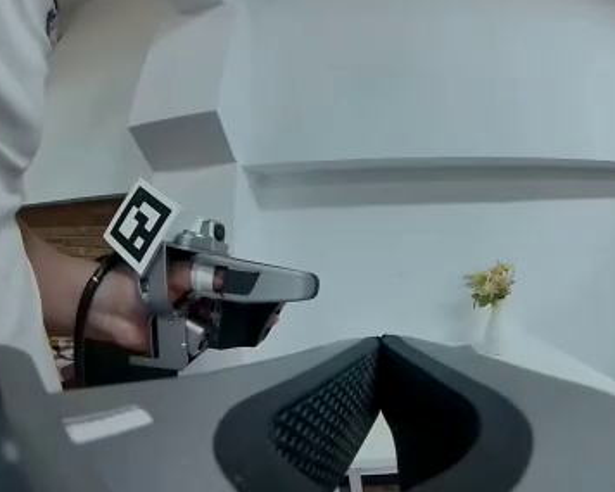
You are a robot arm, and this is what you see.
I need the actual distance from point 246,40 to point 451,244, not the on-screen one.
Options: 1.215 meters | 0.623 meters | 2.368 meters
1.215 meters
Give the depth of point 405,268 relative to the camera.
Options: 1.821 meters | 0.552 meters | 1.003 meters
1.003 meters
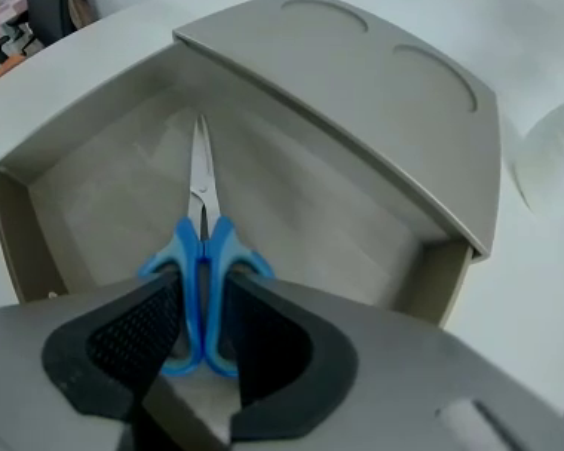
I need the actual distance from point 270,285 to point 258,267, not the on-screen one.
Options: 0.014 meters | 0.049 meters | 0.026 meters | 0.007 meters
0.026 meters
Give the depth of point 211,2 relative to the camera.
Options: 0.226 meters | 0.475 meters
0.226 meters
